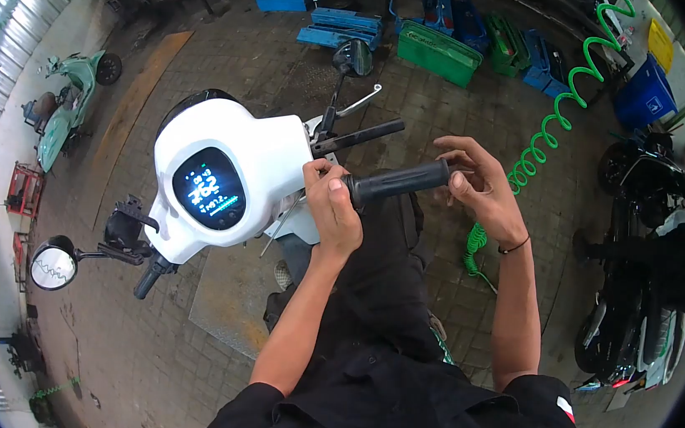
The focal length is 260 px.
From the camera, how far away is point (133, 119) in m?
1.758

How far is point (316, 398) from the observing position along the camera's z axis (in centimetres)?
30.2

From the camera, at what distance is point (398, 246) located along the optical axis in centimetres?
52.7

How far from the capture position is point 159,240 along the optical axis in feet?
1.217

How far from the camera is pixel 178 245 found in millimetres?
378

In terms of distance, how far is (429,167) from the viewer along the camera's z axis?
0.294 meters

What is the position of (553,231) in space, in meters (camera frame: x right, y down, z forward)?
(1.270, 0.111, 1.158)

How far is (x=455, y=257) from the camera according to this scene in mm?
1290

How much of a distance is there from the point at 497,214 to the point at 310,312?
0.280 meters

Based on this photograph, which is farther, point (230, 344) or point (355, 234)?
point (230, 344)

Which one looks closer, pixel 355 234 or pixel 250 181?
pixel 355 234

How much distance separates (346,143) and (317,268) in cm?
19.8

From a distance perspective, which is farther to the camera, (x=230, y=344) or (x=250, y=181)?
(x=230, y=344)

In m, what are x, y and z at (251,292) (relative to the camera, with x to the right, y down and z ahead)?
(-0.511, 0.444, 1.342)

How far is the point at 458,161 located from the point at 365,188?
135 millimetres

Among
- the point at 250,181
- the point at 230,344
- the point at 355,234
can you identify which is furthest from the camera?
the point at 230,344

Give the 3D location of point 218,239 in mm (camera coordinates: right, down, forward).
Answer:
(-204, 42, 387)

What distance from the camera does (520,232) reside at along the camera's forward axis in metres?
0.260

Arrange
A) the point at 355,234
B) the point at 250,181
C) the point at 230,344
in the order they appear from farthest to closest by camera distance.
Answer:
the point at 230,344 → the point at 250,181 → the point at 355,234

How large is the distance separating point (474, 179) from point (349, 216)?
184 millimetres

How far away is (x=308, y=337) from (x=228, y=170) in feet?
0.925

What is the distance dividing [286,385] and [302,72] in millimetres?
1788

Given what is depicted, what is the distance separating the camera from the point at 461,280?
1.270 meters
